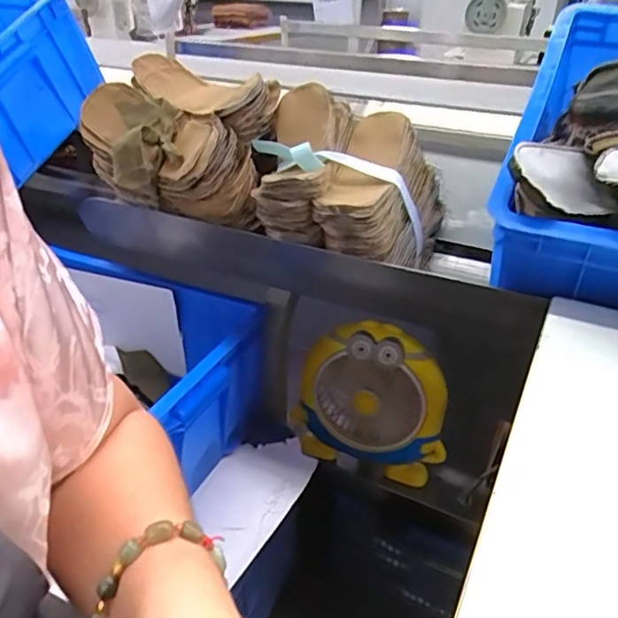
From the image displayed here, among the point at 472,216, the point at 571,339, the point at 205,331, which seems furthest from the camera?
the point at 205,331

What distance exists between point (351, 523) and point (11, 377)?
2.901ft

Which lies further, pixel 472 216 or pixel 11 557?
pixel 472 216

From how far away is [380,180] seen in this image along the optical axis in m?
0.612

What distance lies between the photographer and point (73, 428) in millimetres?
300

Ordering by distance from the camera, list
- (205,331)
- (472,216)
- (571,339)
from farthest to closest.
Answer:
(205,331), (472,216), (571,339)

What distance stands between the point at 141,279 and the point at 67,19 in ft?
1.550

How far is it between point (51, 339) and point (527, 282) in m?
0.436

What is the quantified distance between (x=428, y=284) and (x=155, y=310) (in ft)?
1.455

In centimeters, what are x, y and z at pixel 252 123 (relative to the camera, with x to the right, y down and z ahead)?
(-6.5, -21.6, 65.1)

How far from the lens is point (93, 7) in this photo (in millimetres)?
1897

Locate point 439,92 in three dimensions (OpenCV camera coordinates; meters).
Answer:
(0.201, -0.334, 0.863)

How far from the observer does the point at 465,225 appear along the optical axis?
73.9 centimetres

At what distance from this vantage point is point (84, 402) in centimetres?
30.2

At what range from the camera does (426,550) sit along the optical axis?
3.059 ft

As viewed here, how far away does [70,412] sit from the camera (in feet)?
0.956

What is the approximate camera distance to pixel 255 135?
0.678 metres

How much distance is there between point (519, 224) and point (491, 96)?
43.4 centimetres

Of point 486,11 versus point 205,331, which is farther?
point 486,11

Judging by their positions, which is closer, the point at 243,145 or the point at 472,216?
the point at 243,145

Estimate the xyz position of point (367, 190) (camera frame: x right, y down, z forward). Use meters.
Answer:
(0.064, -0.128, 0.607)

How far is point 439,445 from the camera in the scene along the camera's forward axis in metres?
0.902

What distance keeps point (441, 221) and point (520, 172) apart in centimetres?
25.6
